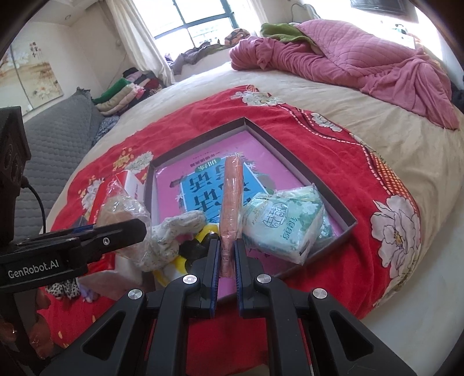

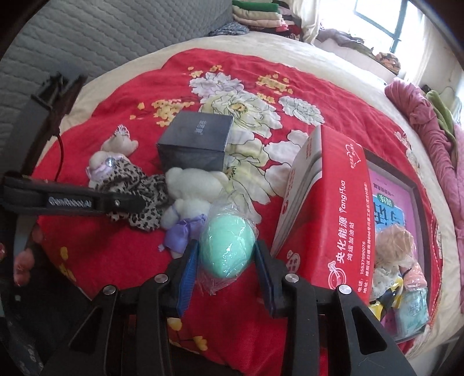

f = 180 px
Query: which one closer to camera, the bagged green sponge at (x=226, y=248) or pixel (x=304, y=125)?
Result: The bagged green sponge at (x=226, y=248).
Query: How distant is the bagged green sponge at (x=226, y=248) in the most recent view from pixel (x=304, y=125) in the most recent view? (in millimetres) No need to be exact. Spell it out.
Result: Two hundred ninety-nine millimetres.
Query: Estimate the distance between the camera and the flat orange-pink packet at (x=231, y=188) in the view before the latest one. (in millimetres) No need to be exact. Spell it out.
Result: One hundred thirty-five millimetres.
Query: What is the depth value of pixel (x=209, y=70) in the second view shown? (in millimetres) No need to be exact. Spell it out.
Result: Four hundred ten millimetres.
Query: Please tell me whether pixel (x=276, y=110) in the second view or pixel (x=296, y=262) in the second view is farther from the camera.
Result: Pixel (x=276, y=110) in the second view.
